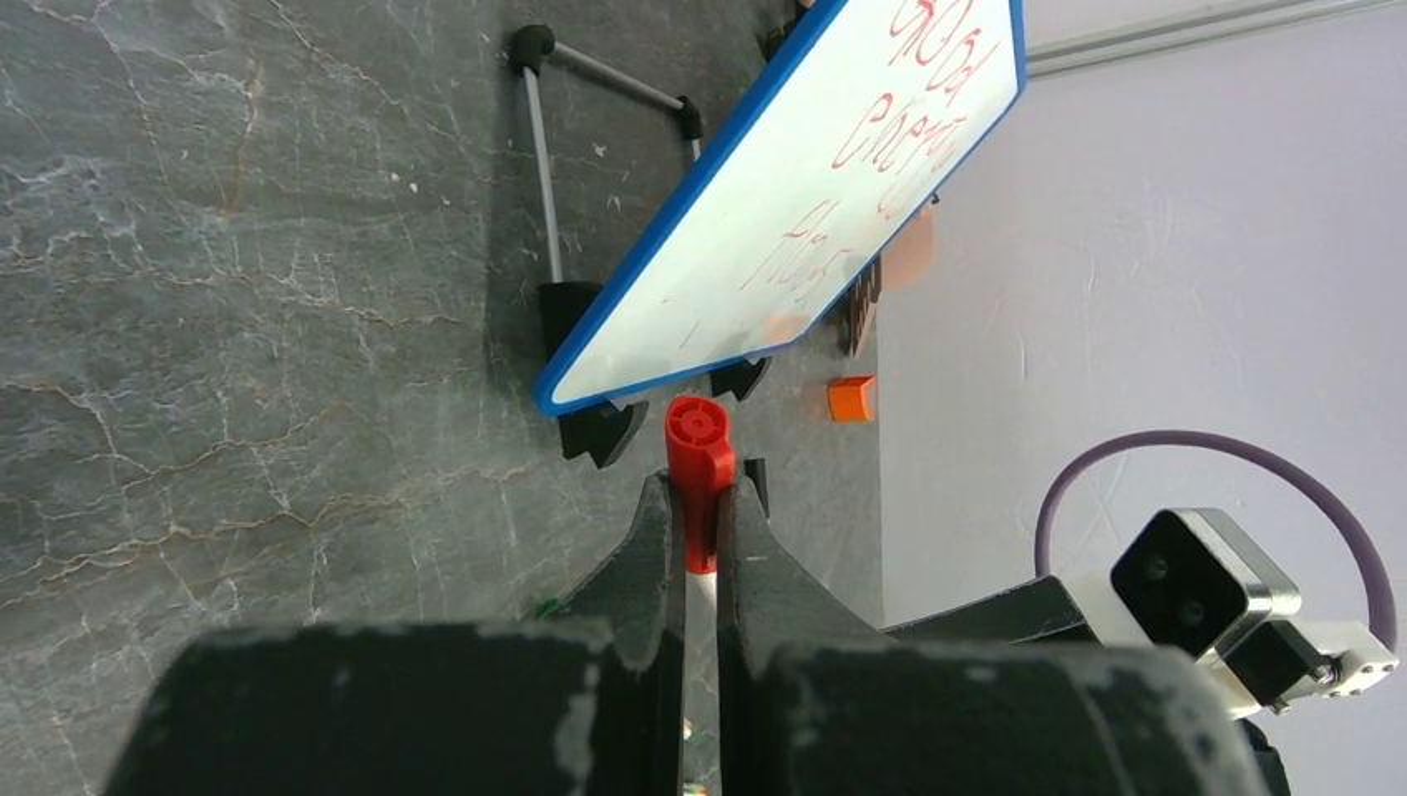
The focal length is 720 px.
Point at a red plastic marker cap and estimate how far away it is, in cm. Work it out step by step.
Position in the image: (696, 418)
Edge pixels: (673, 486), (733, 480)
Apparent size = √((733 - 673)² + (486 - 480)²) = 60 px
Actual size ≈ 1.1 cm
Depth = focal length · actual size / apparent size = 720 · 1.1 / 60 = 13.2 cm
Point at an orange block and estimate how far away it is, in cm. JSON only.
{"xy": [847, 390], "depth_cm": 64.9}
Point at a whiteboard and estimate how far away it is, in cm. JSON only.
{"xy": [891, 82], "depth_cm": 24.9}
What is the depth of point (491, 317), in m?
0.26
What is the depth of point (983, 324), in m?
0.86
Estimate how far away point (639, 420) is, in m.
0.28
